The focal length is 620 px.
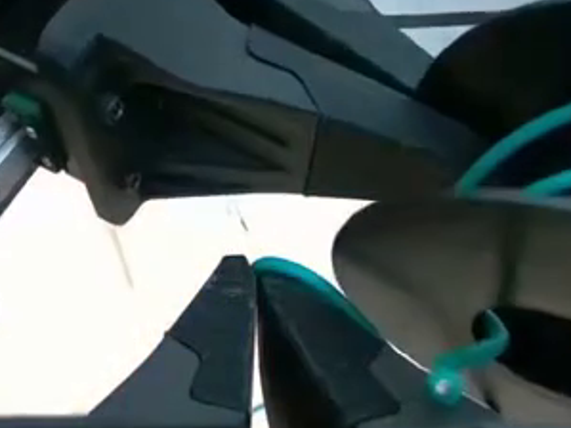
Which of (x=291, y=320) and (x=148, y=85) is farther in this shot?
(x=148, y=85)

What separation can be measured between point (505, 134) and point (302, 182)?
0.116 feet

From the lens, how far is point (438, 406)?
2.53 inches

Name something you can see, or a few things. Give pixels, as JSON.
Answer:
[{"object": "teal-green cord", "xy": [289, 268]}]

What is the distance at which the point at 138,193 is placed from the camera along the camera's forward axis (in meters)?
0.127

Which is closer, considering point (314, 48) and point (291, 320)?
point (291, 320)

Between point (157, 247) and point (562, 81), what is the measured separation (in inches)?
11.53

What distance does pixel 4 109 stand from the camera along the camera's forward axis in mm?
104

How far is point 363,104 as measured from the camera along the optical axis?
0.104 m

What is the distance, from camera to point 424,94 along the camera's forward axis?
0.106m

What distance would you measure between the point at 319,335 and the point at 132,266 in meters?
0.283

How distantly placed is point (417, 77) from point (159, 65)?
4.4 centimetres

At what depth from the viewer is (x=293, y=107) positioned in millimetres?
101

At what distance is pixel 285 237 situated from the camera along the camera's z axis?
39.0cm

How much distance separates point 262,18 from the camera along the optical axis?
0.113 metres

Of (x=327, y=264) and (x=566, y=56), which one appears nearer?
(x=566, y=56)

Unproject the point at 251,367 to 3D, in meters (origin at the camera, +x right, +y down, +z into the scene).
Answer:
(-0.004, 0.017, 0.070)

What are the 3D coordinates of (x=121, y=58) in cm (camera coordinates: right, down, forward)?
(-2.6, -2.4, 9.4)
